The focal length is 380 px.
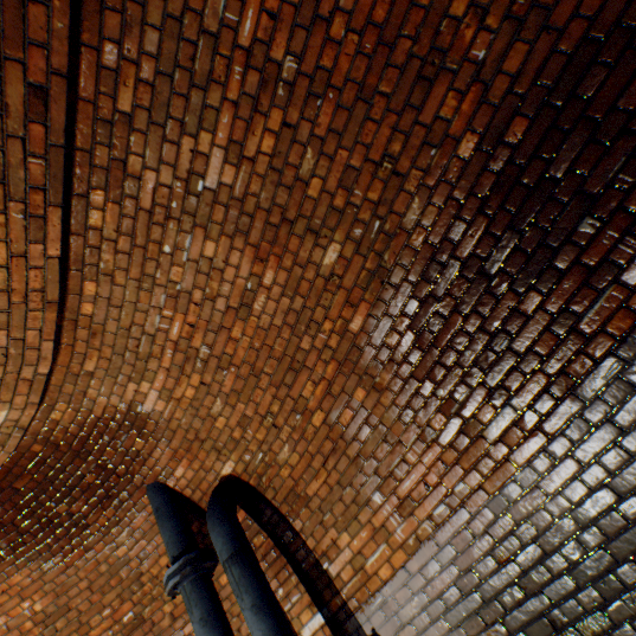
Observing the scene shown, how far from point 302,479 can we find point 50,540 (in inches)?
106

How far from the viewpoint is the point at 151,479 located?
3.74 meters

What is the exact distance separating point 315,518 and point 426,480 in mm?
1214

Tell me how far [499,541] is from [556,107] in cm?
241

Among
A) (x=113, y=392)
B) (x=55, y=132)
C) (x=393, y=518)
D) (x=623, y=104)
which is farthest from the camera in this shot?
(x=113, y=392)

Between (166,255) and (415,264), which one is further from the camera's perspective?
(166,255)

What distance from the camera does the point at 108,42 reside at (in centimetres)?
200

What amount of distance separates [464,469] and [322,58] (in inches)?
103

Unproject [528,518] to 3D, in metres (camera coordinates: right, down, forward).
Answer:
(1.20, 1.14, 2.16)

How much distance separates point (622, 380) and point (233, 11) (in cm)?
273

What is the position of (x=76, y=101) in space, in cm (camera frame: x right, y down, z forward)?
(-134, -120, 209)

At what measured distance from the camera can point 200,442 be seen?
3594 millimetres

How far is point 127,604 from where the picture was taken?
12.7ft

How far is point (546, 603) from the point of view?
2.12m

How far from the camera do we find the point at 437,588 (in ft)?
8.47

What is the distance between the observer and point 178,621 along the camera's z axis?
3805 millimetres

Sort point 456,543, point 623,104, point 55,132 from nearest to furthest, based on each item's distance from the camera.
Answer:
point 623,104
point 55,132
point 456,543

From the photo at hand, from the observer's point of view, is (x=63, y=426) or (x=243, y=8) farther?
(x=63, y=426)

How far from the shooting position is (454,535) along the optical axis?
8.17 ft

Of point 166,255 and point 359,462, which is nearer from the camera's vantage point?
point 166,255

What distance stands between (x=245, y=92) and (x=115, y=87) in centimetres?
72

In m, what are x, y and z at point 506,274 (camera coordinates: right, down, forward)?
(1.04, -0.24, 2.13)

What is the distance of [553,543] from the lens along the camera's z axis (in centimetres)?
208
